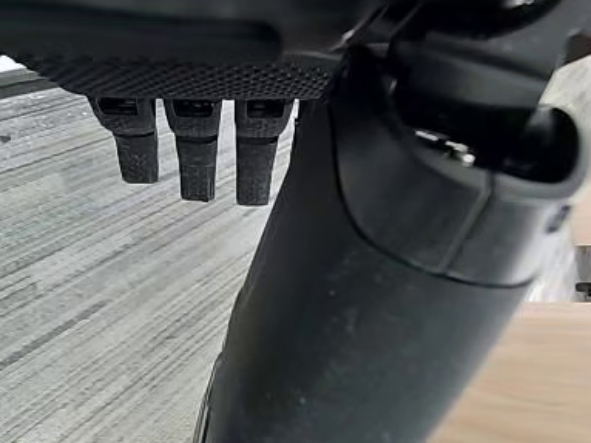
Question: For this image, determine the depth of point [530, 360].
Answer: About 1147 mm

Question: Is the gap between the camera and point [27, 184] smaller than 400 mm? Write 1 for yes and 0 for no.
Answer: 0

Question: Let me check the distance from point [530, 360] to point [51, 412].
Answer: About 987 mm

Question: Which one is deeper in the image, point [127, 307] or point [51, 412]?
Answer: Point [127, 307]

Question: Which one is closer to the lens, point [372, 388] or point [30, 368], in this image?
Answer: Point [372, 388]

